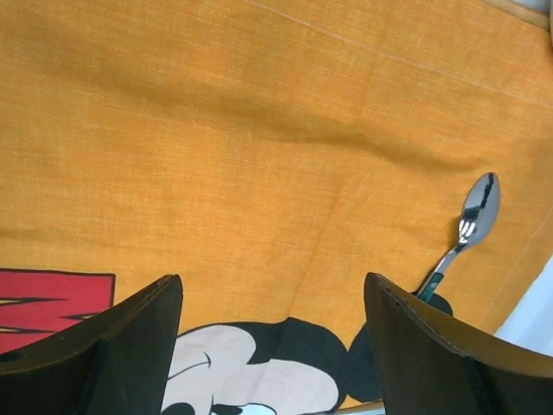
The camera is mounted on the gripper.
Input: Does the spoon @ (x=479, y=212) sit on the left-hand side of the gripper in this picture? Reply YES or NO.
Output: NO.
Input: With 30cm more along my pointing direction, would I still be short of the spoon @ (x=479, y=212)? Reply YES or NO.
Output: NO.
